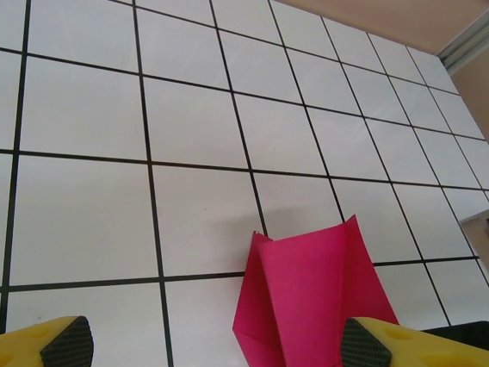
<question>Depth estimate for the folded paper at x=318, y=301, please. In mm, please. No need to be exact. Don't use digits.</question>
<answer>Two hundred thirty-eight millimetres.</answer>
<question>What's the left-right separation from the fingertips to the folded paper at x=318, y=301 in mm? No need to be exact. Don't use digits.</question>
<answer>Right: seventy-two millimetres.</answer>
